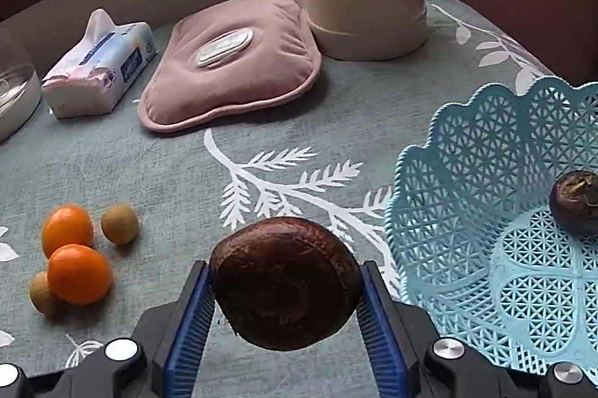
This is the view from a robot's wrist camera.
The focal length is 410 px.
Bucketing x into two bins where bin 0 is the left half, which does the part of the light blue lattice basket at pixel (x=479, y=249) fall in, column 0 or column 1?
=> Column 1.
If the camera pans left, does the light blue lattice basket at pixel (x=479, y=249) leave the frame earlier or later than whatever is at the centre right now?
=> Earlier.
